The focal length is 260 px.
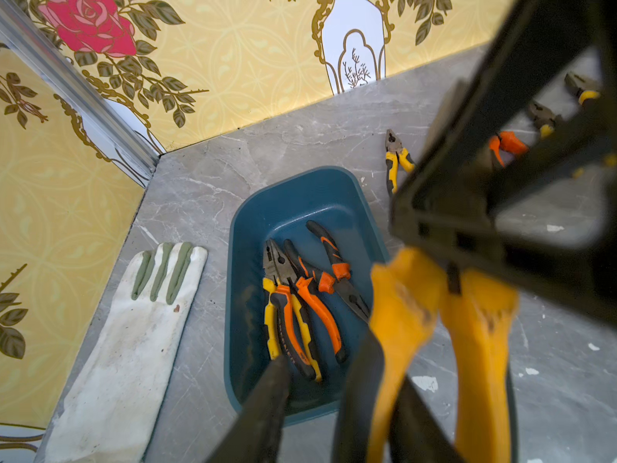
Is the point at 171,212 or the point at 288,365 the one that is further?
the point at 171,212

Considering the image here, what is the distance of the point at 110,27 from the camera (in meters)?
0.478

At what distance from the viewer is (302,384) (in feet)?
0.860

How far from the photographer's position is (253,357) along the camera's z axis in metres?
0.267

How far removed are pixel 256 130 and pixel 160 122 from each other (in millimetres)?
230

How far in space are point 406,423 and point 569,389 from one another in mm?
235

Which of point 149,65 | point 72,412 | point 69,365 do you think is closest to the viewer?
point 72,412

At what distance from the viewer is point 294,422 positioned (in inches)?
7.54

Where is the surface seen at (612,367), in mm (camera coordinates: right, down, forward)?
(242, 102, 188)

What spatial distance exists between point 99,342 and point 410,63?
0.711 m

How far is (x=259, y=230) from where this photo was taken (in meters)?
0.364

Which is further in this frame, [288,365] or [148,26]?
[148,26]

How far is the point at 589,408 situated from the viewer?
18.2cm

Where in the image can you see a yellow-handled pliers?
(478, 340)

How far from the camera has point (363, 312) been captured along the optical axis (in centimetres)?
27.0

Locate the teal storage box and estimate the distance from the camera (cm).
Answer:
[285, 200], 35.3 cm

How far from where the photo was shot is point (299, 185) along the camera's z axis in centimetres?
34.2

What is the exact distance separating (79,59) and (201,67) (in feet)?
0.704

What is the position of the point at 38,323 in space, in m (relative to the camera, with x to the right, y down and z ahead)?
(-0.392, 0.126, 0.417)
